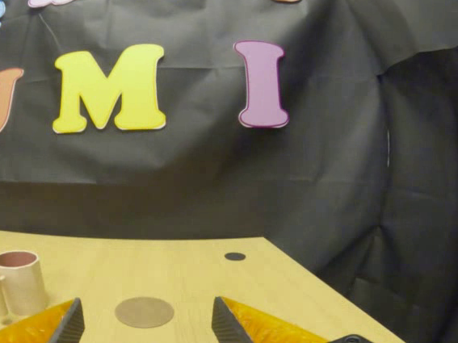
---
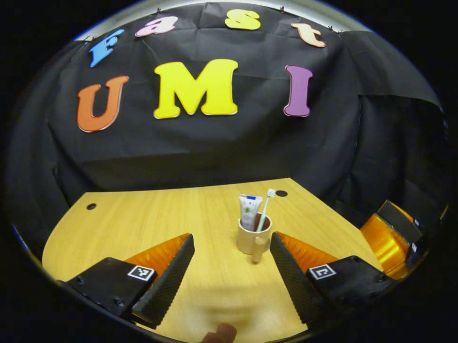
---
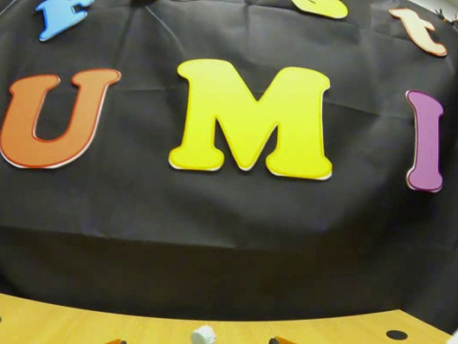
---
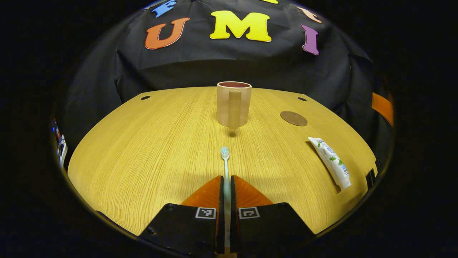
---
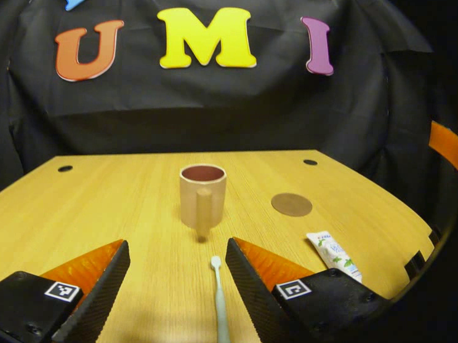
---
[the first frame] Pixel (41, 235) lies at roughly 58.9 cm from the camera.
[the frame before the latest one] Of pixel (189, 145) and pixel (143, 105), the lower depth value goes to pixel (189, 145).
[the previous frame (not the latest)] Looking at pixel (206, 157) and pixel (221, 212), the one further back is pixel (206, 157).
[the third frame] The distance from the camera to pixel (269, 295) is 49.8 cm.
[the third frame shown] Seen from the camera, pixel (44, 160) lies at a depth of 48.6 cm.
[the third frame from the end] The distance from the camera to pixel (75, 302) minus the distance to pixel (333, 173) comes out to -14.3 cm.
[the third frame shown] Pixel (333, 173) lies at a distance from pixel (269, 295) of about 32.3 cm.
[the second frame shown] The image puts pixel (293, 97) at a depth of 49.9 cm.
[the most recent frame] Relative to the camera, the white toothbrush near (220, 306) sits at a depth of 17.5 cm.
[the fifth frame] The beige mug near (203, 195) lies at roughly 24.6 cm from the camera.
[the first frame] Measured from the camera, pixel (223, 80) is 70.5 cm away.
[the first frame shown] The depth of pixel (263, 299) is 39.7 cm.
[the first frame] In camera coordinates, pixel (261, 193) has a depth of 73.0 cm.
